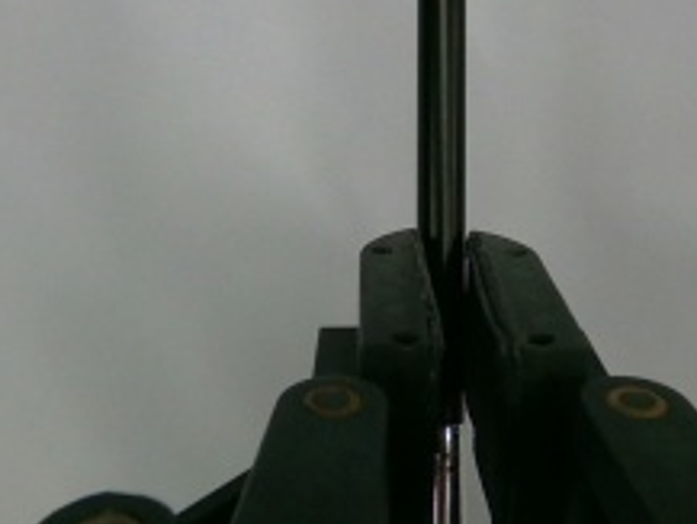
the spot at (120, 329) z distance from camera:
6.1 inches
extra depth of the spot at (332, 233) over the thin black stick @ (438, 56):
2.6 inches
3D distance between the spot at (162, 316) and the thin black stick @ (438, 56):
3.7 inches
